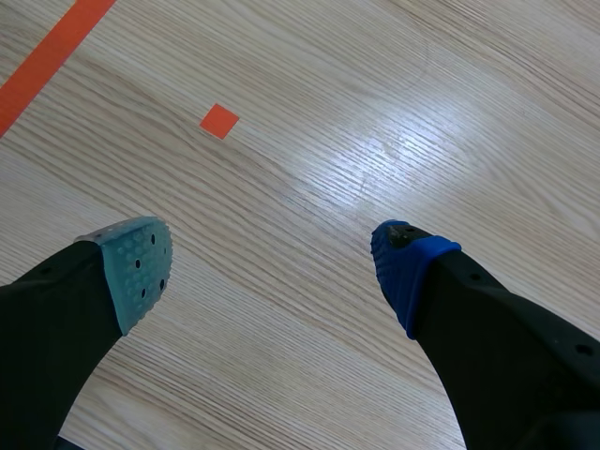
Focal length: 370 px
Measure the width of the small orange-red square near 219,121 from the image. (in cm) I'd estimate 1.9 centimeters.
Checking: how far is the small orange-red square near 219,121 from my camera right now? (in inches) Maybe 10.0 inches.
